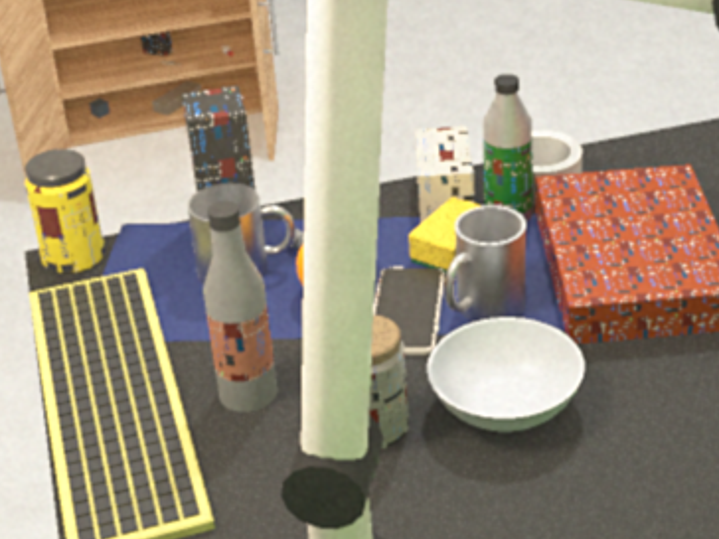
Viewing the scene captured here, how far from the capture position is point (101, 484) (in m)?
1.45

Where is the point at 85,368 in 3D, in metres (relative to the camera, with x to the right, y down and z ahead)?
(-0.288, 0.104, 1.604)

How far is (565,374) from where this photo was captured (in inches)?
59.66

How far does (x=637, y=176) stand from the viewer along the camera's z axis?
69.53 inches

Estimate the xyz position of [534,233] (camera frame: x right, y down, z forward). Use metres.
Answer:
(0.213, -0.043, 1.774)

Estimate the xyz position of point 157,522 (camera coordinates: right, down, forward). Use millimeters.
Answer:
(-186, 233, 1403)

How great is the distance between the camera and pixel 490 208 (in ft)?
5.36

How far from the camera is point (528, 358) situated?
155.3cm

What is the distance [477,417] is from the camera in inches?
56.73

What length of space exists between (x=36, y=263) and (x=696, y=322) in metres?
0.78

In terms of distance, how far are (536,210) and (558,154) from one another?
4.43 inches

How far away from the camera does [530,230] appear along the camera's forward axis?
5.845 ft

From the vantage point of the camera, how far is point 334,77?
3.280ft

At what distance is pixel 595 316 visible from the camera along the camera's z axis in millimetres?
1572

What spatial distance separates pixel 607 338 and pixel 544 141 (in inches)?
14.79

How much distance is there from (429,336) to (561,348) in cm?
15.9
